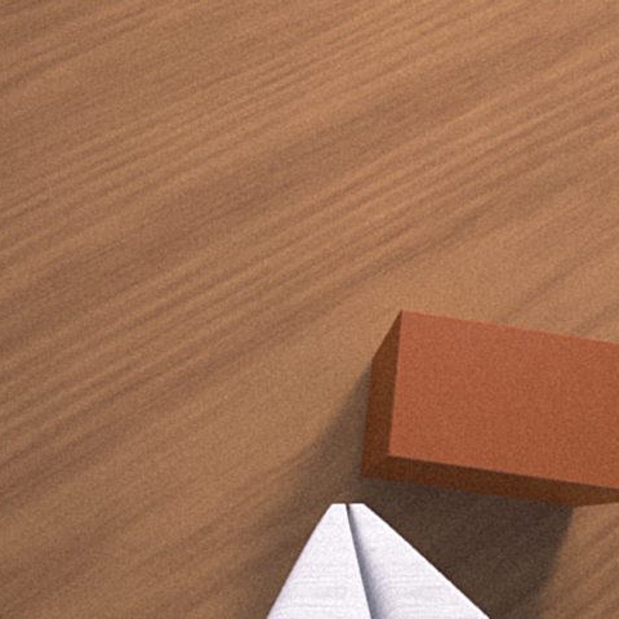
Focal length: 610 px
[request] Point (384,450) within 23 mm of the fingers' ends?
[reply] Nope.
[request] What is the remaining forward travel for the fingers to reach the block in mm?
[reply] 41
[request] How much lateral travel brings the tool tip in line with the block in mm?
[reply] right 52
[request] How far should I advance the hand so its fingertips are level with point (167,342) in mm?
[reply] 101
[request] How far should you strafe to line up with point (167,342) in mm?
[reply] left 63
